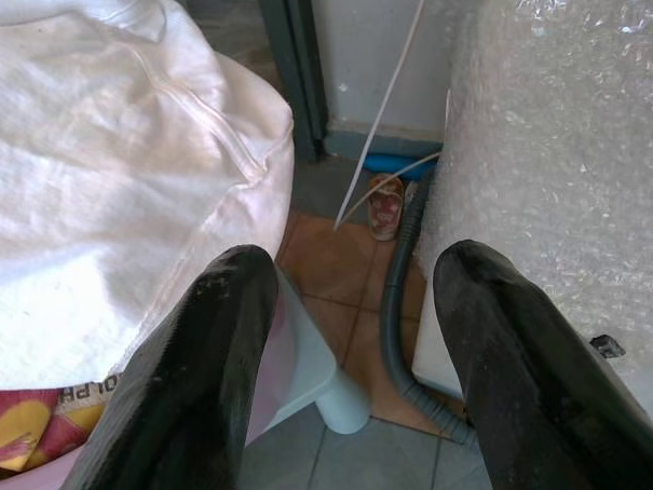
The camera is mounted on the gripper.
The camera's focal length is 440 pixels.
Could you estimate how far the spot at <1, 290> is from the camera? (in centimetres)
About 17.1 cm.
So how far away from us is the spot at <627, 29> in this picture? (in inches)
About 6.4 in.
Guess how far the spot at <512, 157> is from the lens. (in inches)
About 8.8 in.
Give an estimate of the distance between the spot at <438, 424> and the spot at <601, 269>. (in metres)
About 0.589 m.
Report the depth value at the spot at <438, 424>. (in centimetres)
About 75.3 cm.
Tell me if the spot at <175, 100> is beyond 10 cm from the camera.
Yes.
